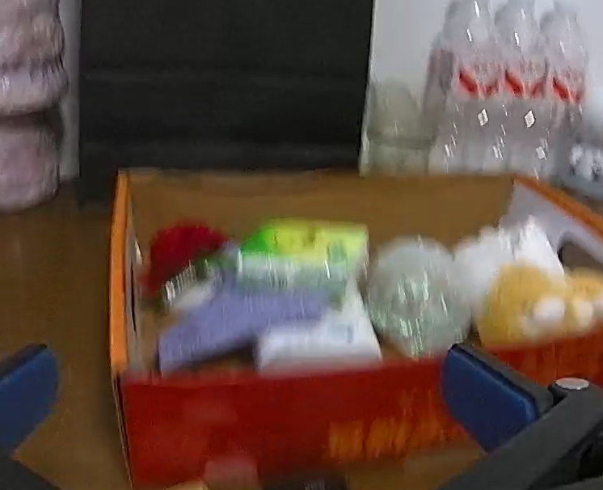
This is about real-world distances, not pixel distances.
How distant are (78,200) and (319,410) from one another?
38.2 cm

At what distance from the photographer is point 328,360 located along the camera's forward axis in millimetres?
301

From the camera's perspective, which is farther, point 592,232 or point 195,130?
point 195,130

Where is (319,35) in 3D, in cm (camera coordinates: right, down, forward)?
(1.7, -17.9, 49.8)

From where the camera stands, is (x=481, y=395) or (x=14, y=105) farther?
(x=14, y=105)

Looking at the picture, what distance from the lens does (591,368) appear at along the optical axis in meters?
0.290

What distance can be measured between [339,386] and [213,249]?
166 millimetres

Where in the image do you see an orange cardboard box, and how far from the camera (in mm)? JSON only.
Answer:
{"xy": [335, 428], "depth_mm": 256}

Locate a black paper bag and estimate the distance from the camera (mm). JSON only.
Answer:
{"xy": [230, 23], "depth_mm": 485}

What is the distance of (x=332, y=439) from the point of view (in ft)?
0.854

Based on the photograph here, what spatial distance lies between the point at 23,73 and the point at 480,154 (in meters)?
0.491

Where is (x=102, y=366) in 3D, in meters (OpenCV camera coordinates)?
(-0.114, 0.072, 0.334)

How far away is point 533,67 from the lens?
0.620 metres

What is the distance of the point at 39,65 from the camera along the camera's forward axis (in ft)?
1.549

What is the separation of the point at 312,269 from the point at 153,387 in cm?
12.0

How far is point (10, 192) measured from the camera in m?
0.506

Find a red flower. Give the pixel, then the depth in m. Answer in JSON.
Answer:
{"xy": [182, 254], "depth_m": 0.365}

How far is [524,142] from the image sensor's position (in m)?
0.674

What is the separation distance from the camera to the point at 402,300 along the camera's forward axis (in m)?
0.356

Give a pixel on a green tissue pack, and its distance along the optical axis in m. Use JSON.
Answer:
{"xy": [307, 250], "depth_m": 0.326}

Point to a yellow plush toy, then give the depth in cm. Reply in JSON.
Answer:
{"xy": [546, 302], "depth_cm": 33.0}

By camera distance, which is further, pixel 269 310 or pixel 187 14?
pixel 187 14
